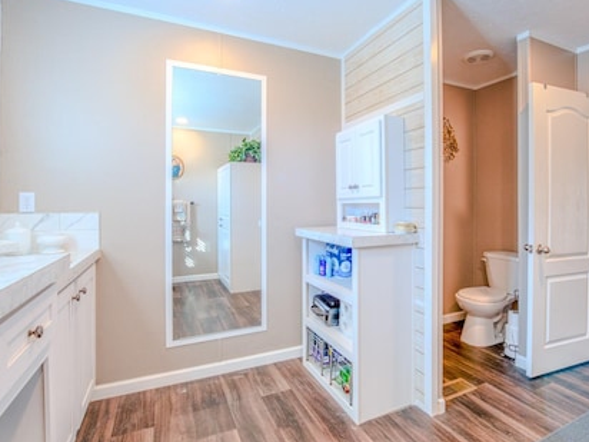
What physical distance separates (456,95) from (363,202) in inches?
73.6

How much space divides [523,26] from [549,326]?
2.11 meters

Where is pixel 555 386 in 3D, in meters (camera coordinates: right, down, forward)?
(1.71, 1.07, 2.07)

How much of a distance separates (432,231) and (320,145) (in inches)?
46.9

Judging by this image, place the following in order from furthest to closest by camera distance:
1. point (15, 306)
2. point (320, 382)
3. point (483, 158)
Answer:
point (483, 158)
point (320, 382)
point (15, 306)

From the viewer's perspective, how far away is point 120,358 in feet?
7.23

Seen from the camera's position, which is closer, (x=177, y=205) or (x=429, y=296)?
(x=429, y=296)

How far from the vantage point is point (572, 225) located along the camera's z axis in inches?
86.6

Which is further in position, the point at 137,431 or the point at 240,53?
the point at 240,53

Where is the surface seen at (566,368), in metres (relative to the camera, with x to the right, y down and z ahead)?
(1.97, 1.05, 2.27)

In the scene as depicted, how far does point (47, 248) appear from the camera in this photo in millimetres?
1943

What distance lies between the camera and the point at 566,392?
1998mm

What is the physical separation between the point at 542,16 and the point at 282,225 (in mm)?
2280

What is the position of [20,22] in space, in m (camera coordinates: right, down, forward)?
(-1.55, -1.14, 1.96)

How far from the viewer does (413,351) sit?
196cm

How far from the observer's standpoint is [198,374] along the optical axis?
235 centimetres

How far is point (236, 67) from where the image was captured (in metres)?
2.37

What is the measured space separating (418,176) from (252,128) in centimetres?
126

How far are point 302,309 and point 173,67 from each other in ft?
6.40

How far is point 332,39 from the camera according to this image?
2.41 m

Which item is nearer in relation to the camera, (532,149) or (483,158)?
(532,149)

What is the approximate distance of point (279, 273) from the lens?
2.56 meters

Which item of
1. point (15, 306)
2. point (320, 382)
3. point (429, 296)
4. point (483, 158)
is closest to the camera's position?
point (15, 306)
